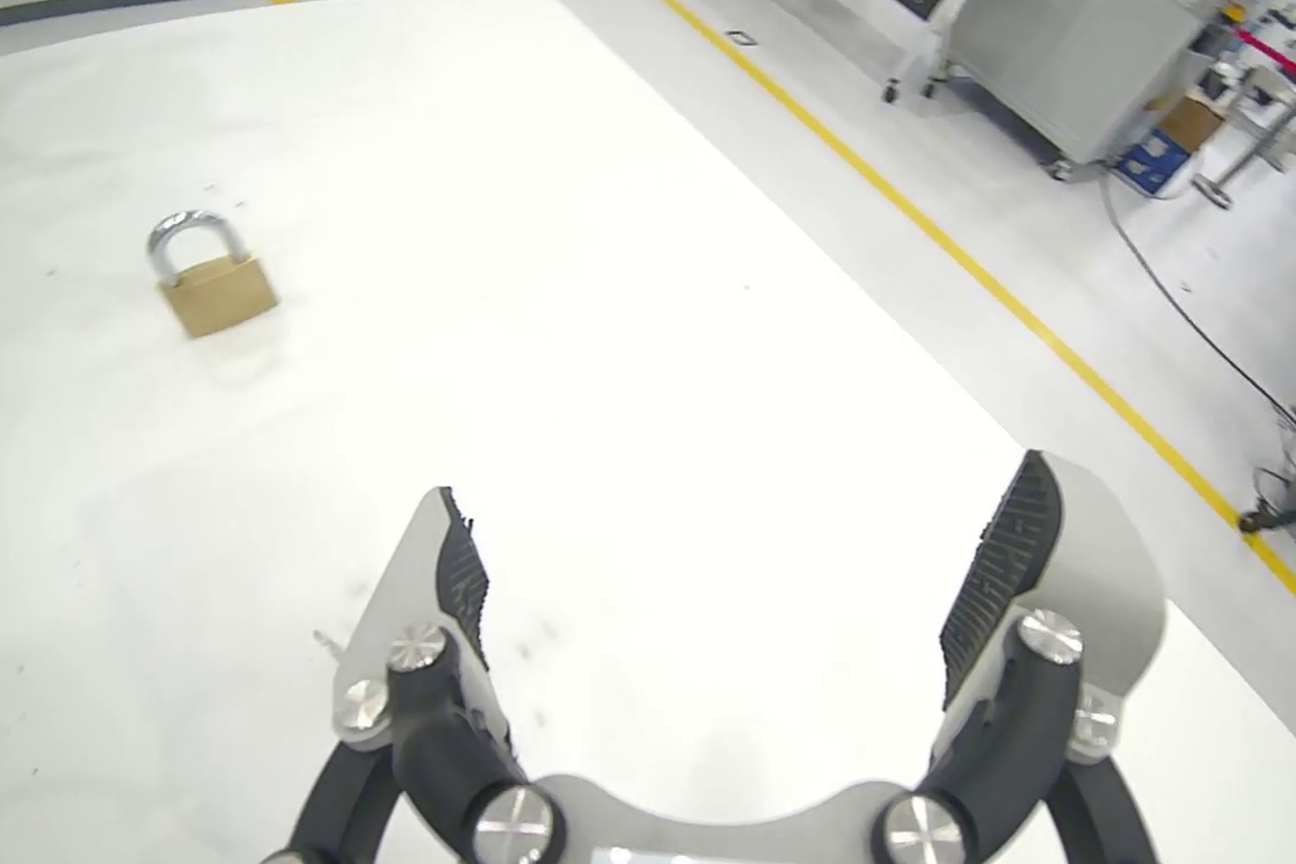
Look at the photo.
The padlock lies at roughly 254 mm from the camera.
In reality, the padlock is 45 mm wide.
